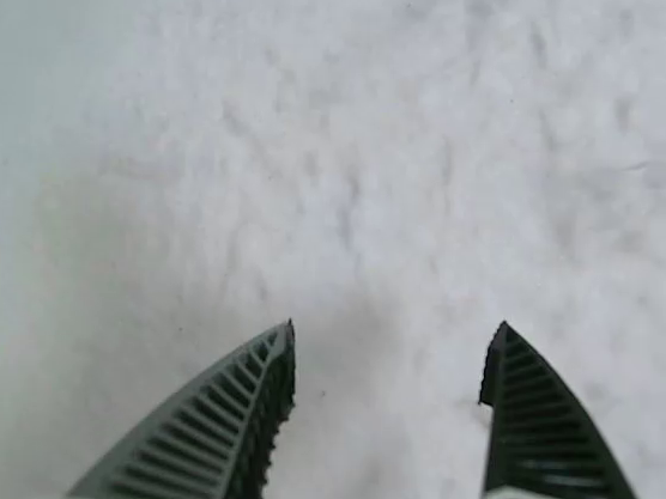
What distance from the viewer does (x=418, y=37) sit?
7.49 inches

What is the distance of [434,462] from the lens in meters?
0.158

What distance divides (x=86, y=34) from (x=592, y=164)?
0.199 meters

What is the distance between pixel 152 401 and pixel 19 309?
6.4 centimetres

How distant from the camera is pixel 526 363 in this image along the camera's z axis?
106mm

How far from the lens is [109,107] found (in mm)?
210

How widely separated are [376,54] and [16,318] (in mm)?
162

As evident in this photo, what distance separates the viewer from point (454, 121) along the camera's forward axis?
18.0 centimetres

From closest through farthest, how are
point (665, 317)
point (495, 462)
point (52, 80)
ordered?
point (495, 462)
point (665, 317)
point (52, 80)

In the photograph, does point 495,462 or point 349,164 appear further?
point 349,164

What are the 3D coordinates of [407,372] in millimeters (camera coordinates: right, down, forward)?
(23, 37, 165)

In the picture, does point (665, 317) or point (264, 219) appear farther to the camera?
point (264, 219)

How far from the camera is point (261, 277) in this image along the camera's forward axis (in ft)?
0.596

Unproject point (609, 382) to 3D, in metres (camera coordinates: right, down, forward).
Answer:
(0.077, 0.037, 0.154)

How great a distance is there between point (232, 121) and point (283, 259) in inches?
2.23

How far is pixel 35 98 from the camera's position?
21.9 cm

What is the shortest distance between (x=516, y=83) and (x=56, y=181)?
17.2 centimetres

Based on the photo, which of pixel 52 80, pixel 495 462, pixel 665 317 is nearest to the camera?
pixel 495 462

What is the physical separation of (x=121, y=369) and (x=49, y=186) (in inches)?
3.10

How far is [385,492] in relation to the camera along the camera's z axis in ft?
0.521

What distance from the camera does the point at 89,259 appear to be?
197 millimetres

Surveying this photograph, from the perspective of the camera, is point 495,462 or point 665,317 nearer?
point 495,462

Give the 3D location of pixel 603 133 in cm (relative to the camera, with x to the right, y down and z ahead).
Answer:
(8.4, -3.6, 17.0)
